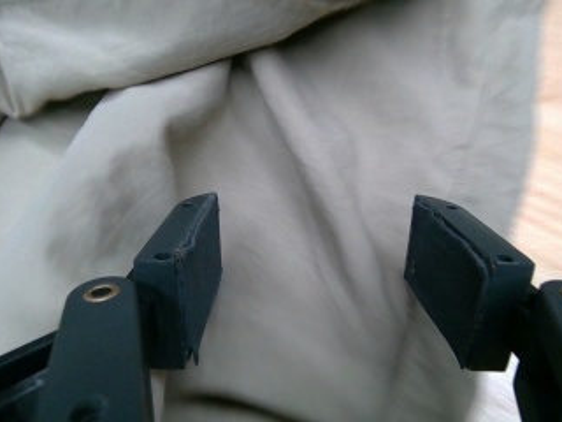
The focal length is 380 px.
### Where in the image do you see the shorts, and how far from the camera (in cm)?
308,218, 11.8 centimeters

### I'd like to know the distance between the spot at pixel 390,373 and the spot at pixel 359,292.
About 2.0 centimeters

